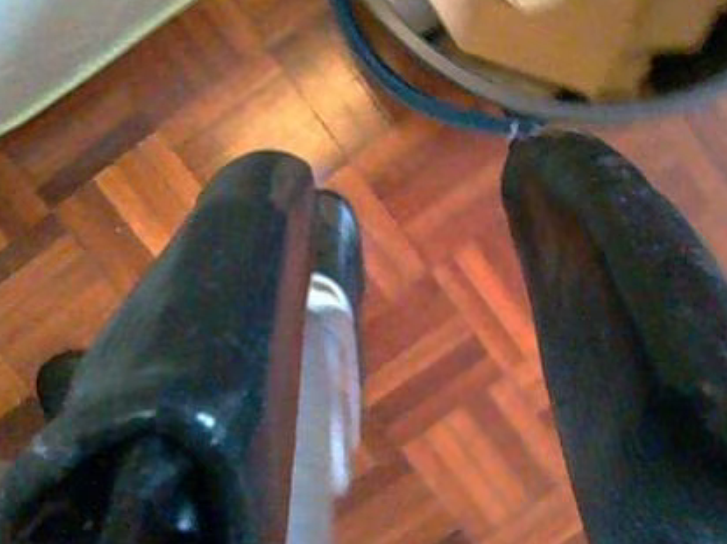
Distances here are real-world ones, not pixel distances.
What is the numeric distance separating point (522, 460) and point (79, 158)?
1.634 feet

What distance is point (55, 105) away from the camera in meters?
0.643

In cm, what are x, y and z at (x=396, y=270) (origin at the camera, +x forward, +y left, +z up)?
(66.7, -3.2, 0.3)

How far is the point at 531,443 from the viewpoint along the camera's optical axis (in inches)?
26.89

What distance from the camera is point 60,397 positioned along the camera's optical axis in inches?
24.96

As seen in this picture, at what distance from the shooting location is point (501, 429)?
0.683 meters

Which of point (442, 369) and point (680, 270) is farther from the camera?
point (442, 369)

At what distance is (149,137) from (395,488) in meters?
0.401

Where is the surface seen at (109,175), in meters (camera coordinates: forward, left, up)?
(0.653, 0.230, 0.088)

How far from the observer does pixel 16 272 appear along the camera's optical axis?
67.3 centimetres

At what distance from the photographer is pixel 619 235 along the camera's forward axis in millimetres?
67

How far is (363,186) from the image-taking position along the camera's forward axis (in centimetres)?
65.1

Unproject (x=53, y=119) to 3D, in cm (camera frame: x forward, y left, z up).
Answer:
(65.1, 28.0, 13.9)

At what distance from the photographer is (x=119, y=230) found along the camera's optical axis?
667 mm

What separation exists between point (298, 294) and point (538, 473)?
65.9 cm

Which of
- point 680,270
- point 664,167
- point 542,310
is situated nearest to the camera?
point 680,270

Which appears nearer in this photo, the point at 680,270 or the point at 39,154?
the point at 680,270

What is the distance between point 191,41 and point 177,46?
0.013 meters

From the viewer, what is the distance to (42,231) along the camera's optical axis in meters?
0.664

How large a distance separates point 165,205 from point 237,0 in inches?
7.67

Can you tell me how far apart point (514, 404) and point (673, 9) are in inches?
15.34

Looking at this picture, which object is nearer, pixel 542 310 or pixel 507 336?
pixel 542 310

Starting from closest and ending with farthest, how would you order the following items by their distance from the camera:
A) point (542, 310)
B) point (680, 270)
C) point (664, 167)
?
point (680, 270), point (542, 310), point (664, 167)
